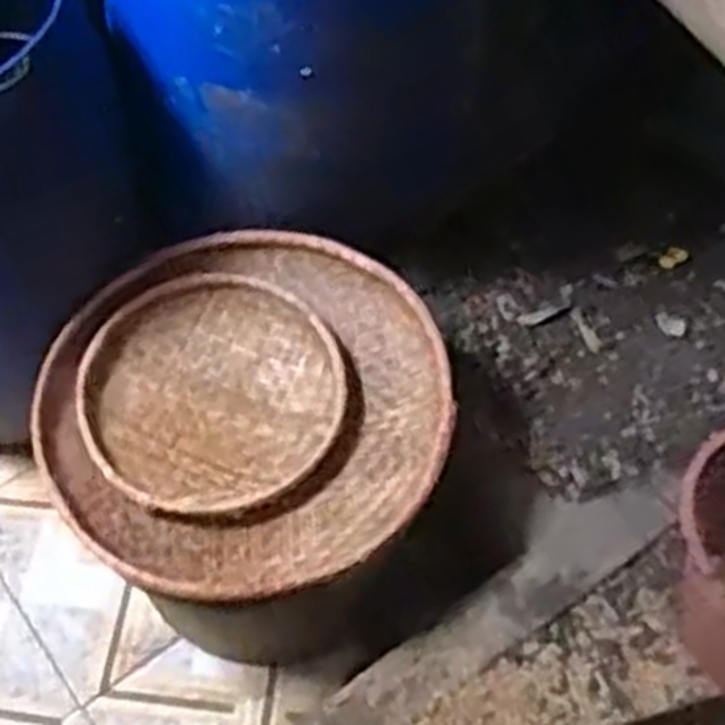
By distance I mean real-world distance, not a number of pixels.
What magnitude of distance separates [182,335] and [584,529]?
61.9cm

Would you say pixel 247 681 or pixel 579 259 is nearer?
pixel 247 681

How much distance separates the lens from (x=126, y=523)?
1398mm

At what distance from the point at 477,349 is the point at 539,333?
101 millimetres

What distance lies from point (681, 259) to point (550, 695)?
0.768 meters

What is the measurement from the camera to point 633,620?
1.470 meters

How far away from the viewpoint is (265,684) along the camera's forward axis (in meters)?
1.552

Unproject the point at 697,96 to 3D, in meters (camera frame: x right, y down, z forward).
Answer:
(0.555, -0.449, 1.869)

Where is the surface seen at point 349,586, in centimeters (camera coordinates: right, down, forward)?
(-2.4, 32.0, 160.0)

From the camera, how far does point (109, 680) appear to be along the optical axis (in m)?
1.555

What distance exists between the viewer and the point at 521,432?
64.58 inches

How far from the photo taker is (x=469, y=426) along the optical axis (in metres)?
1.660

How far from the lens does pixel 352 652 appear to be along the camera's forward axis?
1575mm

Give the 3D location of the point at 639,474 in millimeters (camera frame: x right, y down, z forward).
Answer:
(377, 151, 1579)

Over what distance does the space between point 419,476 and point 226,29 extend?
0.613 m

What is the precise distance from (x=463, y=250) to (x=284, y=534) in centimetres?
69.0

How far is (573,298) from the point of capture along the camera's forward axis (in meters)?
1.765

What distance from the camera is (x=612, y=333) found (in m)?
1.737

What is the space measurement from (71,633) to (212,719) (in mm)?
252
